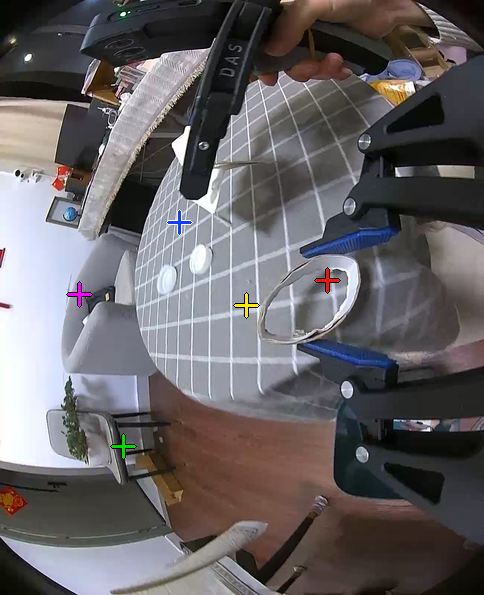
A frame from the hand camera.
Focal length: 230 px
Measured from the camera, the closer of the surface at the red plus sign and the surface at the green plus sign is the surface at the red plus sign.
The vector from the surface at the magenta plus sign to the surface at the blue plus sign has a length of 1302 millimeters.
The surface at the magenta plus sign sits 1181 millimeters from the camera.
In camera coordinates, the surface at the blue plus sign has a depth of 319 millimeters.
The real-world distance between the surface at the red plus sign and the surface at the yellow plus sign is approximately 75 millimeters.
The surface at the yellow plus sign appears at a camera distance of 191 millimeters.
